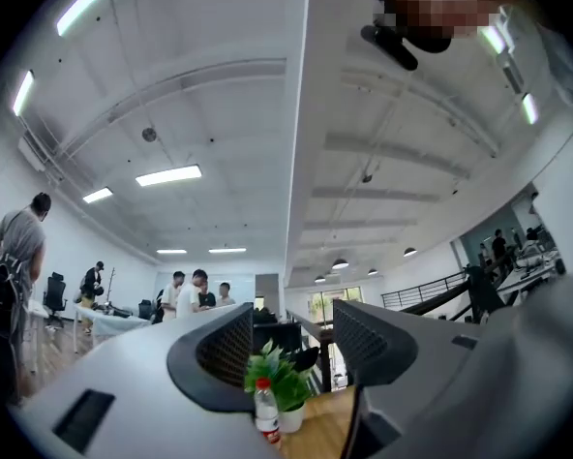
pixel (339, 182) distance to camera: 11.0 ft
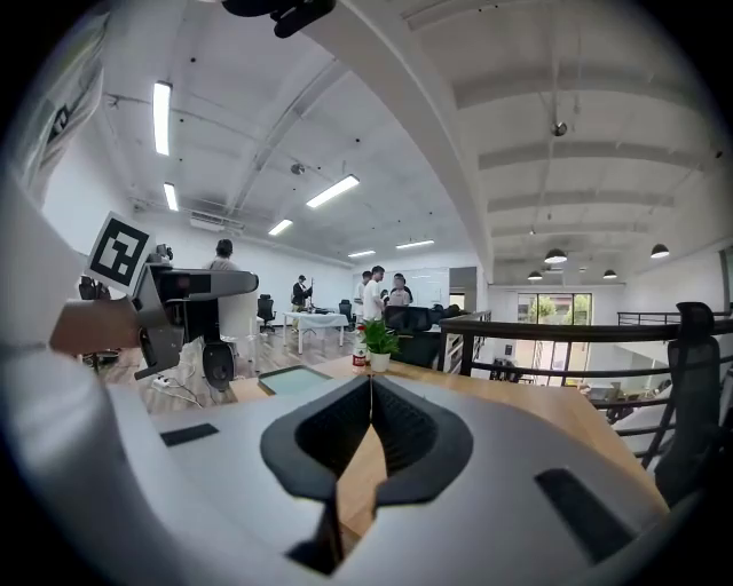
pixel (367, 287) distance to camera: 9.0 ft
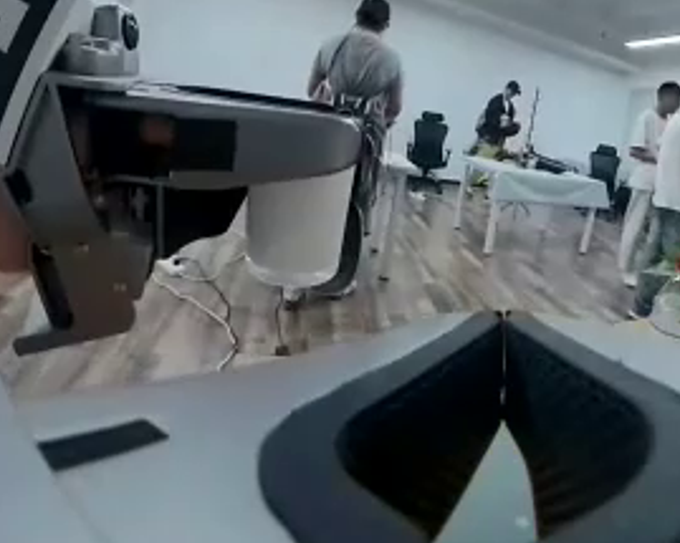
pixel (188, 69) distance to camera: 15.8 ft
